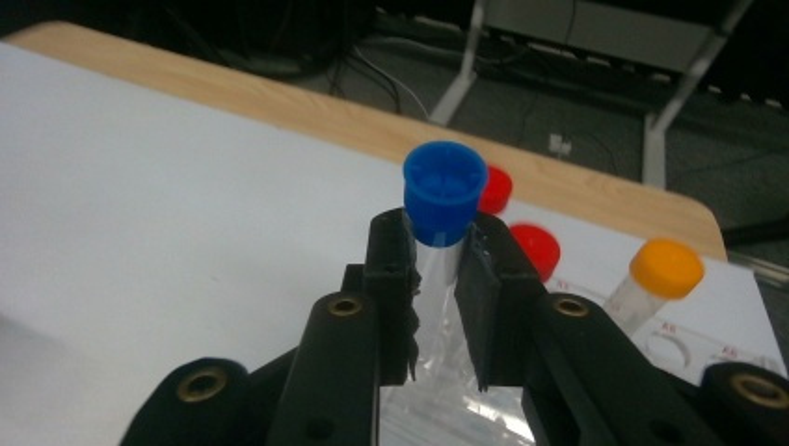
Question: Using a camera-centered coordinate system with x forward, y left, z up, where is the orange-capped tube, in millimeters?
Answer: (140, -94, -17)

